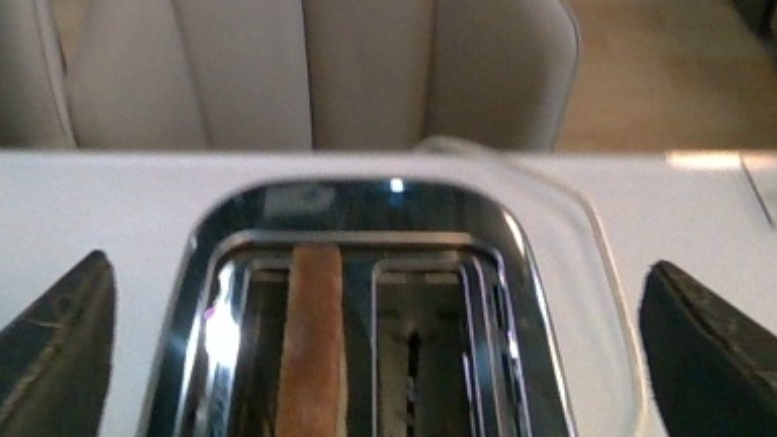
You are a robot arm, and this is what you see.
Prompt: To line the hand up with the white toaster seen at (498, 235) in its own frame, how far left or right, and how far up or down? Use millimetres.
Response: Right by 72 millimetres / down by 152 millimetres

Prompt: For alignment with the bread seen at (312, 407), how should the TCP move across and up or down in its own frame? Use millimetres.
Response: Left by 8 millimetres / down by 142 millimetres

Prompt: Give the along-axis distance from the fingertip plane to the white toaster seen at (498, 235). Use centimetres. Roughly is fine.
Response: 20 centimetres

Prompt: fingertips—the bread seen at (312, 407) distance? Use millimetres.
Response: 172 millimetres

